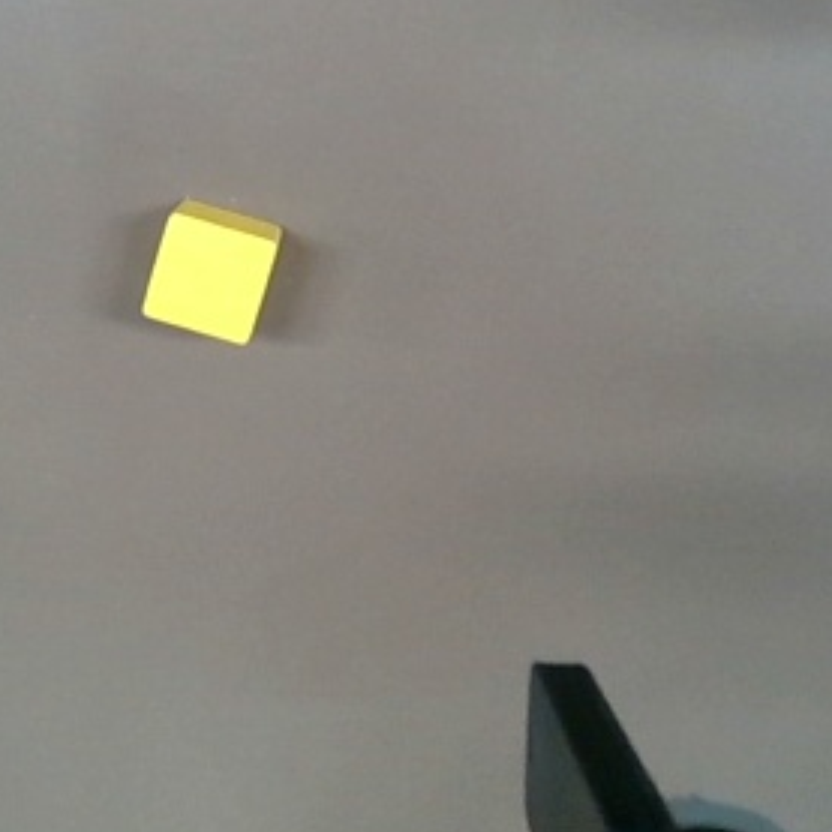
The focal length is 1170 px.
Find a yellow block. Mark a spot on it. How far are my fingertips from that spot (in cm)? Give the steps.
Where the fingertips would meet: at (198, 692), depth ≈ 16.4 cm
Yellow block: at (217, 250), depth ≈ 51.3 cm
Ahead = object depth - fingertip depth = 51.3 - 16.4 = 34.9 cm
Right of the fingertips ≈ -1.4 cm
Down from the fingertips ≈ -6.8 cm
Distance = √(ahead² + right² + down²) = √(34.9² + (-1.4)² + (-6.8)²) = 35.6 cm
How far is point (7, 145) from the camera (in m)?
0.557
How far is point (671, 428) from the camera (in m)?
0.566
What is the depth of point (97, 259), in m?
0.565
